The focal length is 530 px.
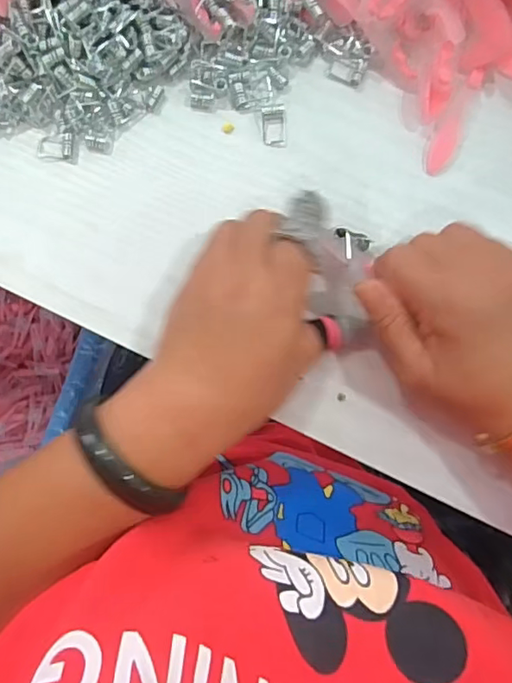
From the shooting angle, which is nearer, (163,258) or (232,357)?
(232,357)

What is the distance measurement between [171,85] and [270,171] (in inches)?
3.20

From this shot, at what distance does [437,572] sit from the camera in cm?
35.4

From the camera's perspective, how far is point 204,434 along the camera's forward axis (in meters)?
0.257

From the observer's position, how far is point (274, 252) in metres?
0.262

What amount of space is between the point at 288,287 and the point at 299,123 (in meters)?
0.123

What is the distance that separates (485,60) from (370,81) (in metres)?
0.065

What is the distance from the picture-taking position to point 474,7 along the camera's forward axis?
30.4cm

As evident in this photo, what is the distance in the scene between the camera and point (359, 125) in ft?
1.054

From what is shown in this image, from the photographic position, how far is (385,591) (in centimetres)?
26.1

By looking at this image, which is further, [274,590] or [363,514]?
[363,514]

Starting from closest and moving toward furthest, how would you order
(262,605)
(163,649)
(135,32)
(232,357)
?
(163,649) → (262,605) → (232,357) → (135,32)

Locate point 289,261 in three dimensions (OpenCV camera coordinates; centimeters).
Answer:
(1.6, -4.0, 25.8)

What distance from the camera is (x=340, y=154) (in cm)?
31.9

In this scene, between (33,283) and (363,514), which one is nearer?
(33,283)

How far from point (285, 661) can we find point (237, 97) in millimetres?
292

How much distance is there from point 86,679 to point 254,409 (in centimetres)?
13.2

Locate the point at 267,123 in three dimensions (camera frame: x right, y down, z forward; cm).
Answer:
(0.6, -13.3, 31.7)

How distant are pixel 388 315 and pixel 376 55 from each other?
160mm

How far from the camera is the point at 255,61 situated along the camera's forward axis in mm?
311

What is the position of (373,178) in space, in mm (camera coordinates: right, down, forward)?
(70, -99, 321)

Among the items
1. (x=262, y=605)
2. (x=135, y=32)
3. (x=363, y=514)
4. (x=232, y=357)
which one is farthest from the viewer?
(x=363, y=514)

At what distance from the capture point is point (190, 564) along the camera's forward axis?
0.794 ft
